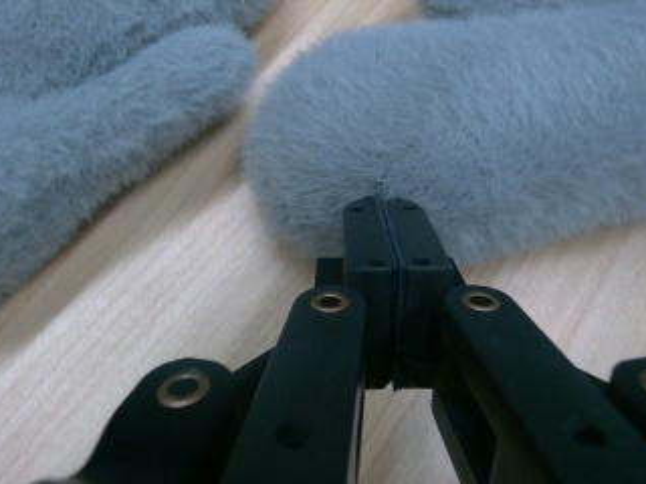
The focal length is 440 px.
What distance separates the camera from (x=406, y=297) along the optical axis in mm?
81

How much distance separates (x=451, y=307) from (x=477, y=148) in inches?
2.15

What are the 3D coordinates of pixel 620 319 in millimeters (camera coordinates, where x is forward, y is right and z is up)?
(120, 85, -22)

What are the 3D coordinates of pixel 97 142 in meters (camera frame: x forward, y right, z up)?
(0.105, -0.052, 0.023)

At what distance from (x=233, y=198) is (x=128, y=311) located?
1.65 inches

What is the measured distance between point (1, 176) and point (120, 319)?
0.04 m

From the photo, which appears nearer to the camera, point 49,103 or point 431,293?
point 431,293

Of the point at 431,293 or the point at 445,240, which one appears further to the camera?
the point at 445,240

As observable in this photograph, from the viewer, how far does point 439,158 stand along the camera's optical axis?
110 mm

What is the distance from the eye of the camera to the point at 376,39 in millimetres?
127

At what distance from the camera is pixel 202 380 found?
0.06m

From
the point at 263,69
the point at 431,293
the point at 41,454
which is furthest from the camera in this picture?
the point at 263,69

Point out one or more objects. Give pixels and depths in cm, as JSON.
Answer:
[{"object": "mitten", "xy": [546, 122], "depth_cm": 12.0}]

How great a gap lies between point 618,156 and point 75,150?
13.7cm

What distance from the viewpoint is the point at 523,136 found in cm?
11.9

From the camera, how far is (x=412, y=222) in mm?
98

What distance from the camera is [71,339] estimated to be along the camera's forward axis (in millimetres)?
117

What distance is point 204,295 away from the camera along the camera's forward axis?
0.12 meters
